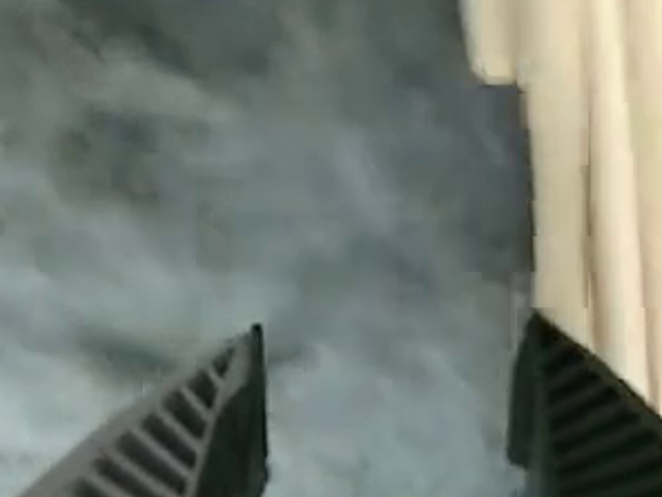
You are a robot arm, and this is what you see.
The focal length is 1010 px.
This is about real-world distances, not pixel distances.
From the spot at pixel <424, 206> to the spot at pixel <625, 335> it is 33 mm.
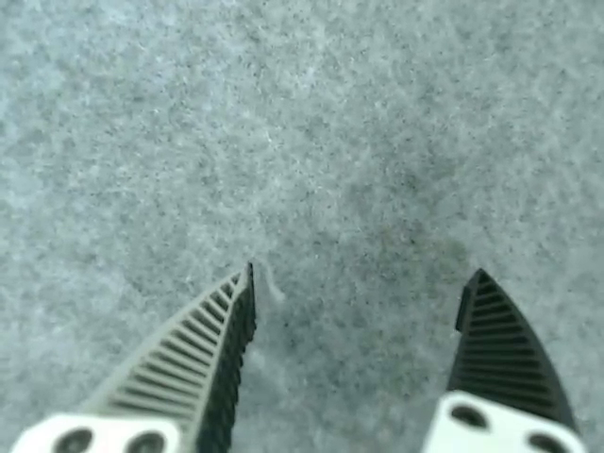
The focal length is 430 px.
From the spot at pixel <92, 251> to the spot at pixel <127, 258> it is 10 mm.
